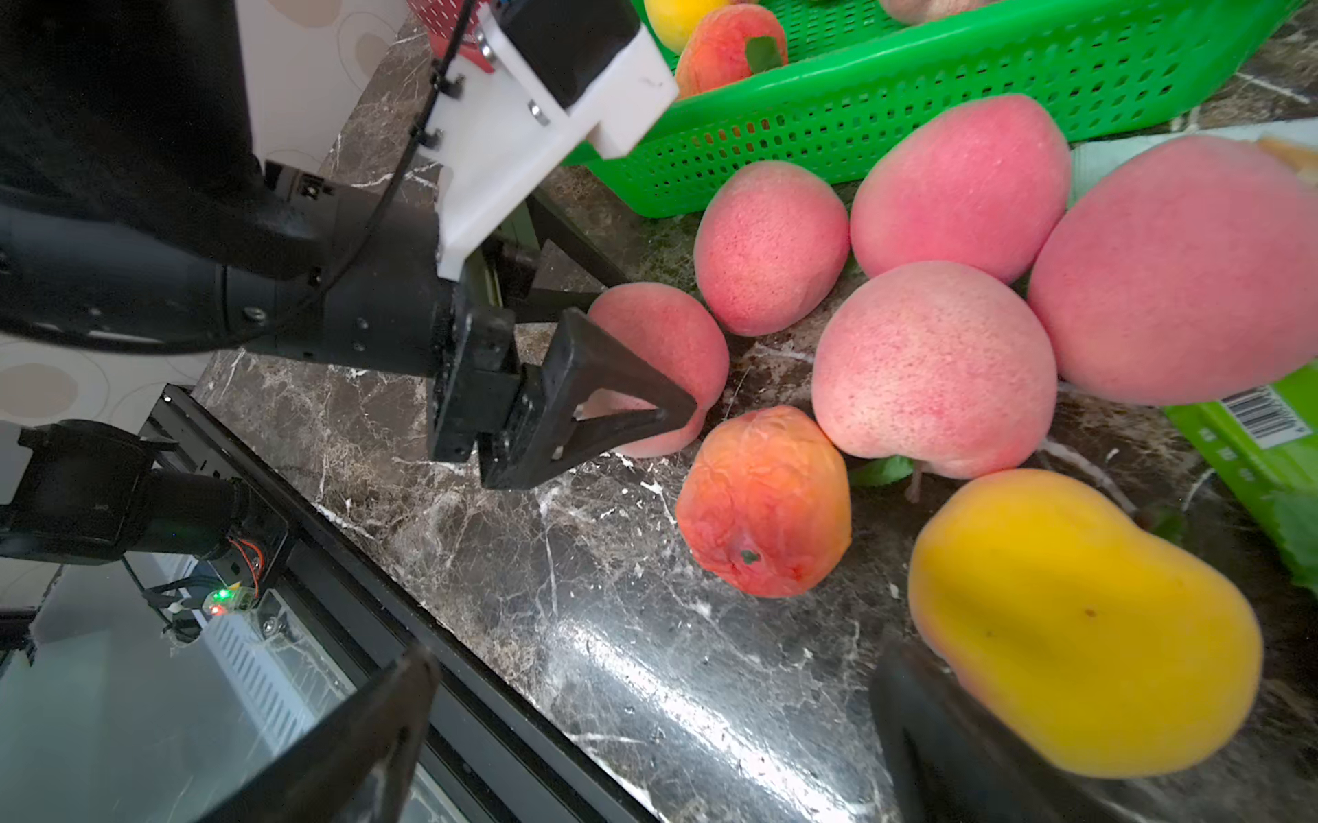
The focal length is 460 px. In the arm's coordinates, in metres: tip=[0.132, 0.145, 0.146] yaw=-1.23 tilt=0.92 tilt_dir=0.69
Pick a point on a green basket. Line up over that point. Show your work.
Green basket: pixel (1119, 64)
Going straight down, the gripper lands at: (783, 636)
Offset right in the image: about 0.157 m
Offset up in the image: about 0.196 m
Image right, in the arm's axes = (cos(yaw), sin(yaw)) = (cos(-1.23), sin(-1.23)) = (0.334, -0.942)
Image up, in the arm's axes = (-sin(yaw), cos(yaw)) = (0.942, 0.334)
Move = offset right * image right + offset up * image up = 0.157 * (0.334, -0.942) + 0.196 * (0.942, 0.334) = (0.237, -0.082) m
Target = tip + move = (0.132, 0.145) + (0.237, -0.082) = (0.369, 0.063) m
Length of the move = sqrt(0.237^2 + (-0.082)^2) = 0.251 m
Lined up before moving (within 0.02 m)? 0.251 >= 0.02, so no
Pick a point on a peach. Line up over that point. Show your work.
Peach: pixel (766, 495)
Going straight down, the gripper lands at: (783, 636)
Offset right in the image: about 0.011 m, ignoring height (the point only appears left of the landing spot because of the viewpoint)
Offset up in the image: about 0.047 m
Image right, in the arm's axes = (cos(yaw), sin(yaw)) = (cos(-1.23), sin(-1.23)) = (0.334, -0.942)
Image up, in the arm's axes = (-sin(yaw), cos(yaw)) = (0.942, 0.334)
Move = offset right * image right + offset up * image up = 0.011 * (0.334, -0.942) + 0.047 * (0.942, 0.334) = (0.048, 0.005) m
Target = tip + move = (0.132, 0.145) + (0.048, 0.005) = (0.180, 0.150) m
Length of the move = sqrt(0.048^2 + 0.005^2) = 0.048 m
Lined up before moving (within 0.02 m)? 0.048 >= 0.02, so no
